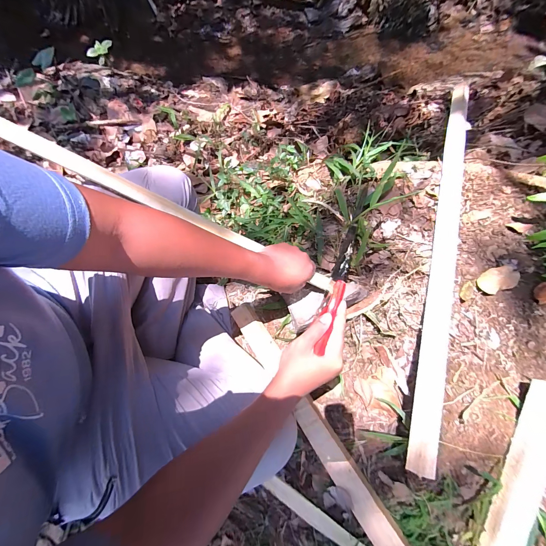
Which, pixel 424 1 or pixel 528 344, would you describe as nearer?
pixel 528 344

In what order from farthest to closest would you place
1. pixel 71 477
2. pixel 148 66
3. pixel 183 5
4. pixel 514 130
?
1. pixel 183 5
2. pixel 148 66
3. pixel 514 130
4. pixel 71 477

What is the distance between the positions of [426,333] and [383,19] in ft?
6.64

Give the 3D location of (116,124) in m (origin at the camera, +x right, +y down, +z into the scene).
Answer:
(-0.715, -0.678, 1.219)

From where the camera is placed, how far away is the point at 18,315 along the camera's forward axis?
0.26m

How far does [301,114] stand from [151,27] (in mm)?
1265

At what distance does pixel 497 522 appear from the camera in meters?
0.48

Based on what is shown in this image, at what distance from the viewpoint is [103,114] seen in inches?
48.24

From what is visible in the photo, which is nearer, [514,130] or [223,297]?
[223,297]

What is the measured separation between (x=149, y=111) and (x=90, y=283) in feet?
3.75

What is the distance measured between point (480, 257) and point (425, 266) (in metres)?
0.12

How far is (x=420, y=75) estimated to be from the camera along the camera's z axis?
5.040ft

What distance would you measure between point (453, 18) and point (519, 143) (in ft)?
4.76

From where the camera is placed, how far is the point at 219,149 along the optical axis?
119.6cm

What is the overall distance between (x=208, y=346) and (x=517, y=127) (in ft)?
4.00

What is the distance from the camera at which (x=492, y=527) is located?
47.9 cm

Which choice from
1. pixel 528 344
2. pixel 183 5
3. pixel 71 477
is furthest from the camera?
pixel 183 5

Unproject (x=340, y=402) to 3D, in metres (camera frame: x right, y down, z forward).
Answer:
(0.146, 0.280, 0.576)

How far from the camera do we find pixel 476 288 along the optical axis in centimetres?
54.3

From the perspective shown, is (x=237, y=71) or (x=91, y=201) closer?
(x=91, y=201)

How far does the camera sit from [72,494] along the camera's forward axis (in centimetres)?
37.8

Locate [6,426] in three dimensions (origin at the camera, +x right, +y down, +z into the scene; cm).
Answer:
(-24.2, 14.0, 24.3)

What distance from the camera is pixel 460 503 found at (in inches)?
19.79
